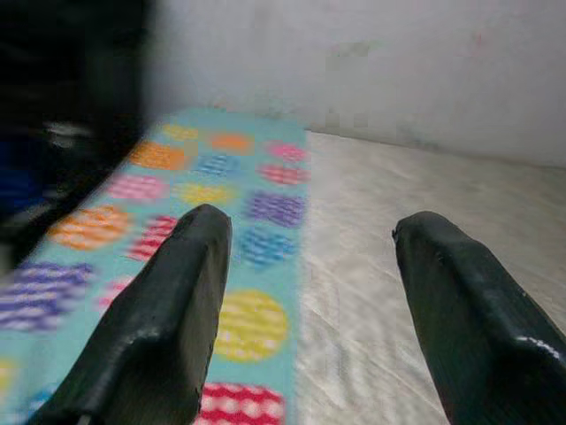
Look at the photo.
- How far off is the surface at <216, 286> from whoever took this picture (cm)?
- 8.3 cm.
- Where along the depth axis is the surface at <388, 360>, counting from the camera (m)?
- 0.555 m.
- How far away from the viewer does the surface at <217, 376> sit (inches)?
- 19.0 in.
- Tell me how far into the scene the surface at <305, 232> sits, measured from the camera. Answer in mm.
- 799 mm.
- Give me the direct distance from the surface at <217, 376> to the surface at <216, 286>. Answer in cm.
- 45.7 cm.
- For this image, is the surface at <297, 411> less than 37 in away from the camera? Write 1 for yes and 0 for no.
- 1
